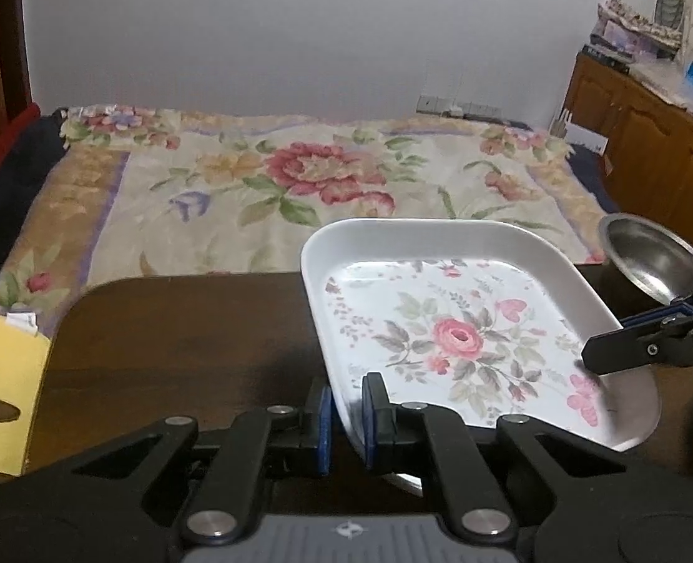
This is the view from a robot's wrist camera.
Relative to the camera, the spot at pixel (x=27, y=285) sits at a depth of 0.566 meters.
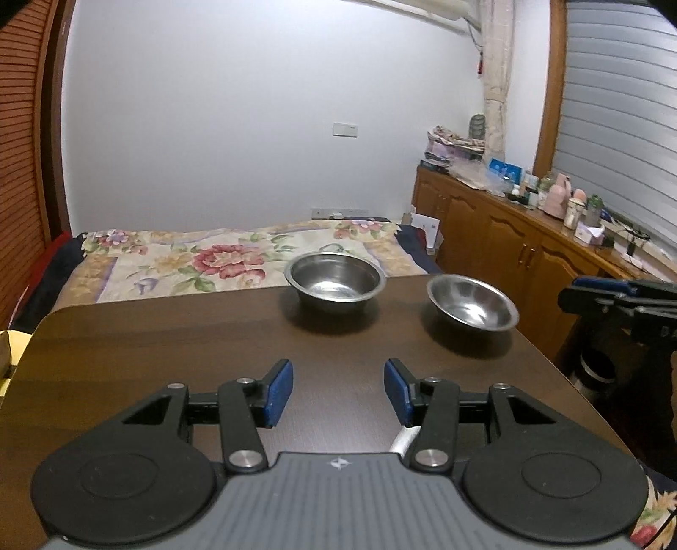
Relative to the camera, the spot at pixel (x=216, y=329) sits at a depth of 0.348 meters.
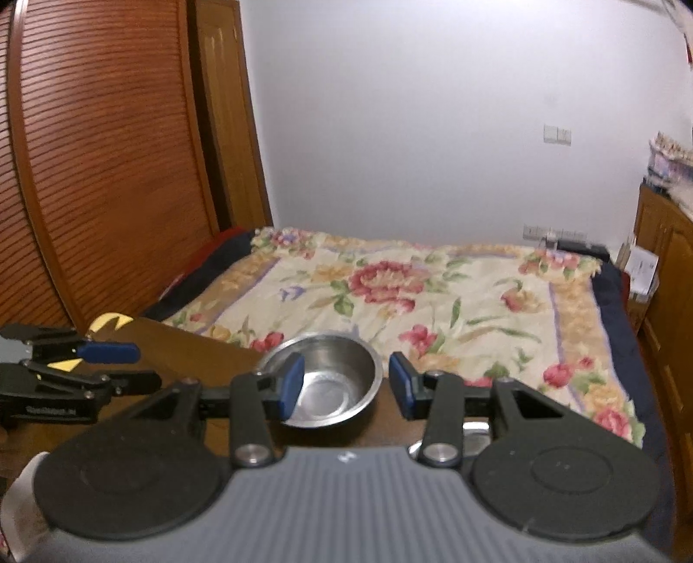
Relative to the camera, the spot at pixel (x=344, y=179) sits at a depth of 1.983 meters.
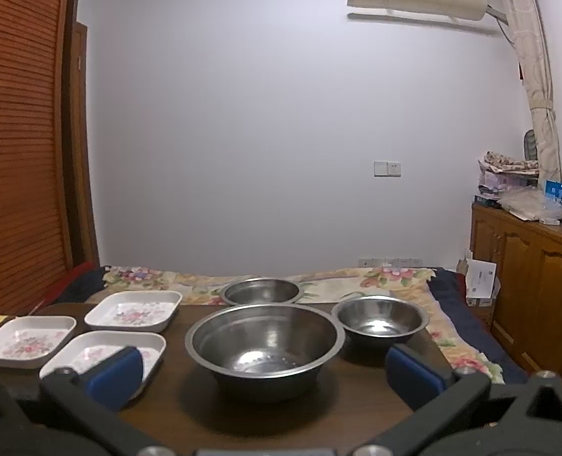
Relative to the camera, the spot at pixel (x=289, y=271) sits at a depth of 2.334 meters.
